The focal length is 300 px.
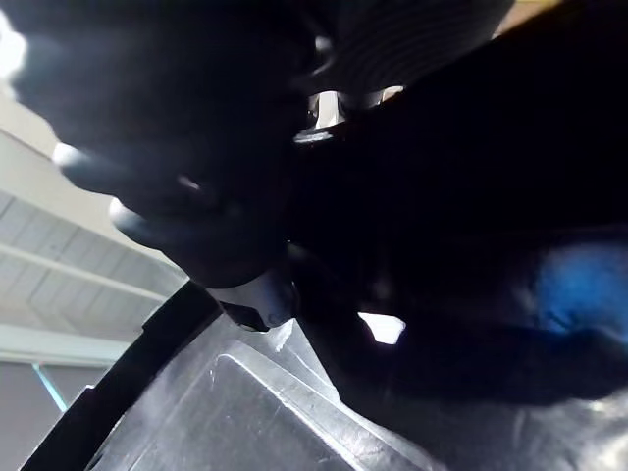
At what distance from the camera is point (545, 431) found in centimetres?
7.9

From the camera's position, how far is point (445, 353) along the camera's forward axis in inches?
3.74

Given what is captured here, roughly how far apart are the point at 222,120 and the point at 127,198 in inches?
0.91

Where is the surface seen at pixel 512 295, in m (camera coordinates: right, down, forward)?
(0.064, 0.016, 0.092)

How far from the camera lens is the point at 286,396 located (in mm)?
125

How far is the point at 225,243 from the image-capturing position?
0.062m

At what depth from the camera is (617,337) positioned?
0.074 metres

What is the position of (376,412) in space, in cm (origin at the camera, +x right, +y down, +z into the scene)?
(2.4, 5.8, 10.2)

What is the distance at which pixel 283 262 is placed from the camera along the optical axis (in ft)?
0.256

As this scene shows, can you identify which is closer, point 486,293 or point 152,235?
point 152,235

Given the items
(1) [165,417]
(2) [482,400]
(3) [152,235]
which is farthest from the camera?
(1) [165,417]

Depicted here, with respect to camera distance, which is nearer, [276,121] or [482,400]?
[276,121]

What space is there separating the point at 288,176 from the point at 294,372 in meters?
0.094

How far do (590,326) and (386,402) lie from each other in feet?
0.206

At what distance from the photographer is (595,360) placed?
0.253 feet

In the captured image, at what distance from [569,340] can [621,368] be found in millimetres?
12

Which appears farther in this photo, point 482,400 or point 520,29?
point 482,400

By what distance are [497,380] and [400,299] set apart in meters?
0.037

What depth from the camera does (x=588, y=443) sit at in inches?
2.87

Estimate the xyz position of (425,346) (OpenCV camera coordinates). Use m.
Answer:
(0.040, 0.034, 0.099)

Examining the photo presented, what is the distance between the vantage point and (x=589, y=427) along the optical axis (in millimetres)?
74

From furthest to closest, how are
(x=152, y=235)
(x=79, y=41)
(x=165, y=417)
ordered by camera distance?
(x=165, y=417) > (x=152, y=235) > (x=79, y=41)

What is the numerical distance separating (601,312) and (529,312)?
0.053 ft
